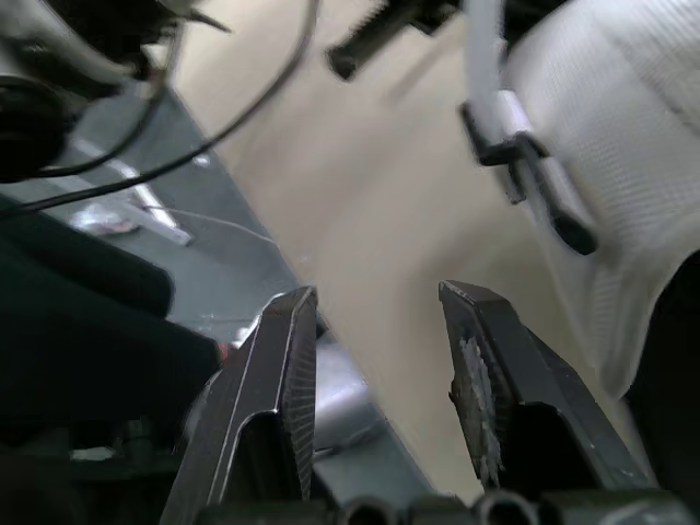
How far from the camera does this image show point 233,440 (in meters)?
0.057

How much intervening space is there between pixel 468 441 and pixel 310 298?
0.042 metres

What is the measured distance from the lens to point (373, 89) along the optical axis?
0.736 ft

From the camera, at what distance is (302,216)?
0.215 meters

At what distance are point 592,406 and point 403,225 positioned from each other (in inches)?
5.00

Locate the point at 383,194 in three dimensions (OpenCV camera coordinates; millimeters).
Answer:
(13, -32, 194)

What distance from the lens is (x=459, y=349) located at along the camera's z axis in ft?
0.274

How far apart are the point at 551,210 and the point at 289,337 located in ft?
0.209

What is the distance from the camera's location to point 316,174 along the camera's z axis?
0.222 meters

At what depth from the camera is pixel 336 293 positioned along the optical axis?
0.185m

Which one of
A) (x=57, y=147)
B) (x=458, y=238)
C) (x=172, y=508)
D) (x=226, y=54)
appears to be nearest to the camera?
(x=172, y=508)

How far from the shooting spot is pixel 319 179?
21.9cm

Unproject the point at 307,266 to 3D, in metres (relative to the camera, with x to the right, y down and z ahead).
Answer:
(-0.022, 0.000, 0.200)

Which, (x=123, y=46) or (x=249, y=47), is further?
(x=249, y=47)

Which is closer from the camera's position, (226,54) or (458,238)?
(458,238)

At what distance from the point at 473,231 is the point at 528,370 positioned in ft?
0.341

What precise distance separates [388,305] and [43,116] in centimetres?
19.5

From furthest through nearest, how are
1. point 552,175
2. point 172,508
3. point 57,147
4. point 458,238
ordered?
point 57,147 → point 458,238 → point 552,175 → point 172,508

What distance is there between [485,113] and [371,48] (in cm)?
8.4

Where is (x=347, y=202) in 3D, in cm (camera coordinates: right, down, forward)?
(-0.3, -3.0, 20.4)

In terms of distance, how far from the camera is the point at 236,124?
0.269 m

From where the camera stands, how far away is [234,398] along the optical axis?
6.3 centimetres

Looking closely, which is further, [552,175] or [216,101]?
[216,101]
